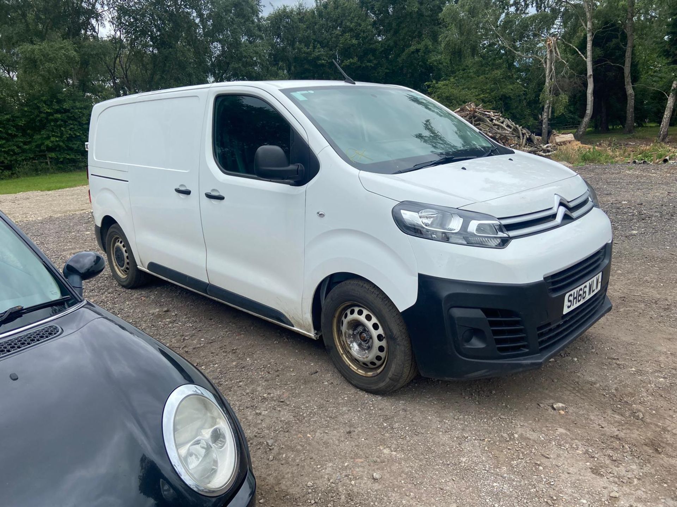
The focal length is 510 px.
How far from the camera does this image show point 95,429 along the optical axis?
168 cm

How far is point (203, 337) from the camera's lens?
444cm

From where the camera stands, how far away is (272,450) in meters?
2.90

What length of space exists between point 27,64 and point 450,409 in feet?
101

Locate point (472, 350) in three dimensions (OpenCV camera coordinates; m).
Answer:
(0.73, 0.53, 2.80)

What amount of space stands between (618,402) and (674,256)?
10.8 feet

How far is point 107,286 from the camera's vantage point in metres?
5.95

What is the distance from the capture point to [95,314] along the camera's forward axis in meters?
2.33

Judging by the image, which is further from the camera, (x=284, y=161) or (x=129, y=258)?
(x=129, y=258)

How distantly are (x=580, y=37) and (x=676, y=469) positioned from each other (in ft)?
117

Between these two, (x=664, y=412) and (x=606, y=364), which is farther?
(x=606, y=364)

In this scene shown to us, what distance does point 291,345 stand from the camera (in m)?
4.13

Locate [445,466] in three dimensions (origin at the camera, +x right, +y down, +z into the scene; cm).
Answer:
(55, 111, 267)

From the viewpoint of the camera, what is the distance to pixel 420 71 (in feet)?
151

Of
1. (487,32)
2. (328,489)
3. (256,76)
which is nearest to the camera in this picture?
(328,489)

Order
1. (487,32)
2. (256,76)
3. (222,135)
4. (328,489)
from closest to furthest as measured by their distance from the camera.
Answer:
1. (328,489)
2. (222,135)
3. (487,32)
4. (256,76)

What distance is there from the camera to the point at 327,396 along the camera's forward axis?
11.0 ft

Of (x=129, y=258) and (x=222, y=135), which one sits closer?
(x=222, y=135)

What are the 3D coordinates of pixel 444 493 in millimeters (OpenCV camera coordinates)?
(511, 1162, 2488)

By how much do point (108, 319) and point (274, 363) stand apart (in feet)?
5.59

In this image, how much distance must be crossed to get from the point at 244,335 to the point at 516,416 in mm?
2315

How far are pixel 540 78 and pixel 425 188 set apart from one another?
34.0m

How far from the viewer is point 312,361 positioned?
384 centimetres
